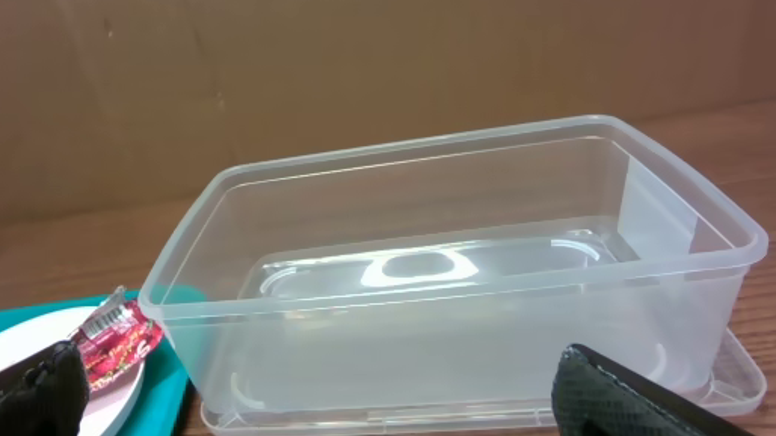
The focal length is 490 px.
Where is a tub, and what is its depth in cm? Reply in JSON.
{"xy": [443, 299], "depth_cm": 24.2}
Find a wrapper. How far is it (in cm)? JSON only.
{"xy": [113, 343], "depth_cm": 35.4}
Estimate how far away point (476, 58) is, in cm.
56.1
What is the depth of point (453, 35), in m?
0.55
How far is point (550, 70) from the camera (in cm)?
56.2
